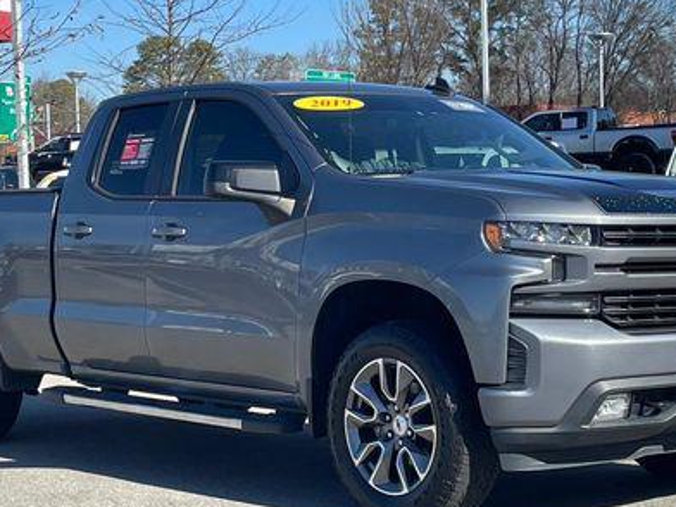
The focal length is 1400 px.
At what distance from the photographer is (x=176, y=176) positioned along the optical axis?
7282 mm

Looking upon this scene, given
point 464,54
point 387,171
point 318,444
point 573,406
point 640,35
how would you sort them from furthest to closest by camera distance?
1. point 640,35
2. point 464,54
3. point 318,444
4. point 387,171
5. point 573,406

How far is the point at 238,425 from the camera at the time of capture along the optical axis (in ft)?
21.7

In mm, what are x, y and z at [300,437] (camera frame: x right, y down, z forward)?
(-233, 1151, 8809)

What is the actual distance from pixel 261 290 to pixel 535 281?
5.04 feet

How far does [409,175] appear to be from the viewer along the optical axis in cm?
645

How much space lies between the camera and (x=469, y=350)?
18.6 feet

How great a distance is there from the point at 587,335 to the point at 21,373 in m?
3.99

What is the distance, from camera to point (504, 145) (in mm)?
7167

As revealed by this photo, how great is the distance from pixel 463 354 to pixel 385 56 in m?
24.8

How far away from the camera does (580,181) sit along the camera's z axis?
19.7 feet

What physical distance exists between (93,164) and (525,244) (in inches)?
121

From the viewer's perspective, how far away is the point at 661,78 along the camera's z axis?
210 feet

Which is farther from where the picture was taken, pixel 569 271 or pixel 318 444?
pixel 318 444

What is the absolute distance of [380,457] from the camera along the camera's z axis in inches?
242

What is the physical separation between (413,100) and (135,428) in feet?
10.9

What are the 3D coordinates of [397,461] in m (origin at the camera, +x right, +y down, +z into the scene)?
(0.26, 0.90, 6.08)

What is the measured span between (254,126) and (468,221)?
1.67m

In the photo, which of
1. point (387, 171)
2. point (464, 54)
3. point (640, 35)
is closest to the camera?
point (387, 171)

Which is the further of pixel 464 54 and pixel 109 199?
pixel 464 54

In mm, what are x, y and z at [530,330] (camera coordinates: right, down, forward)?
(754, 301, 5526)

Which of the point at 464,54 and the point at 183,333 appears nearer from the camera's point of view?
the point at 183,333

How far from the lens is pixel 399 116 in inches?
279
